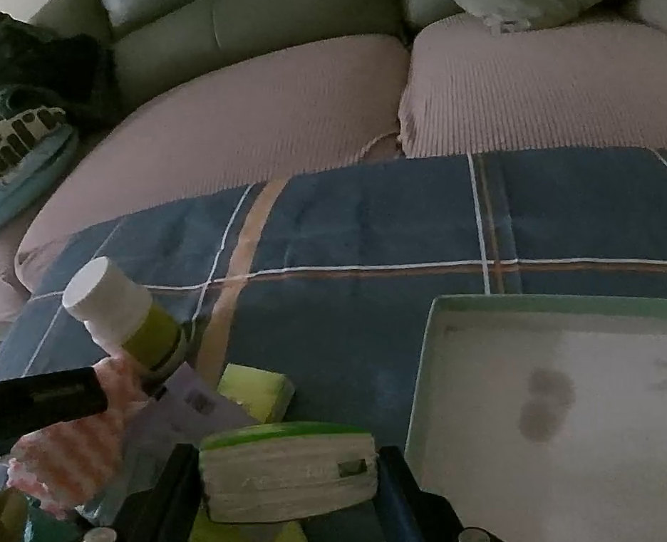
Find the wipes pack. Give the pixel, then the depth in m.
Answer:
(288, 472), 0.102 m

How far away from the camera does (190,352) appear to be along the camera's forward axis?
333mm

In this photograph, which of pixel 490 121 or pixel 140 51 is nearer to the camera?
pixel 490 121

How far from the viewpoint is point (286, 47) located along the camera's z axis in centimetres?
88.4

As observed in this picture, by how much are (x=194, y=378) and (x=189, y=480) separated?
168 mm

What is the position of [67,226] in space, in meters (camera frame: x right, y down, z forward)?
(-0.461, -0.095, 0.669)

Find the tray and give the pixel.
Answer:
(623,315)

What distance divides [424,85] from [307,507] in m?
0.60

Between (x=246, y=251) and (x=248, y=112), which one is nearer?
(x=246, y=251)

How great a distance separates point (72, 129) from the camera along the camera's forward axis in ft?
3.10

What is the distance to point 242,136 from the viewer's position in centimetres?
59.8

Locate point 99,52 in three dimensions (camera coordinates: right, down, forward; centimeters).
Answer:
(-62.2, -64.8, 99.7)

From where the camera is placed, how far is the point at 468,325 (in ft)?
0.85

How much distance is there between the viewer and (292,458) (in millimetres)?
103

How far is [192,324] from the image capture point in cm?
35.4

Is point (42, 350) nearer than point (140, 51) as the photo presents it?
Yes

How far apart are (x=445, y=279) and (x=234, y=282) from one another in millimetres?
177

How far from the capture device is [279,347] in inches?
12.02
